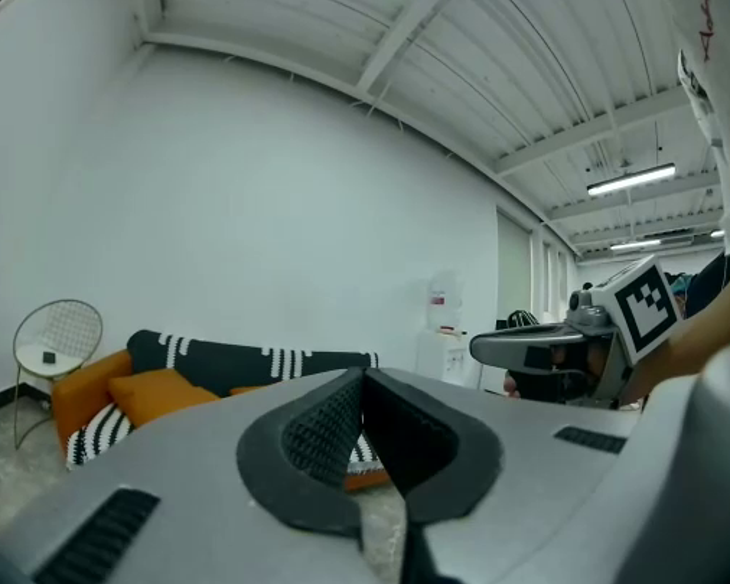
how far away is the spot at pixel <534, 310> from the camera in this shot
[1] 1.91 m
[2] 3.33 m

[2] 3.33 m

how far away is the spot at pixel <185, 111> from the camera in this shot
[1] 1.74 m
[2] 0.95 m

[2] 0.95 m

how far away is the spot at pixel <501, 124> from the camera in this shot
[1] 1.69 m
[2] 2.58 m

[1] 1.69 m

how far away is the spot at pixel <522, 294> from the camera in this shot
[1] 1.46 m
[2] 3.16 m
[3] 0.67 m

[2] 3.16 m

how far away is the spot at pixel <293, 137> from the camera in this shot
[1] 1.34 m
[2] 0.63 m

[1] 1.34 m

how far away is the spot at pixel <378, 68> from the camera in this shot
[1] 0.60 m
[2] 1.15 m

[2] 1.15 m

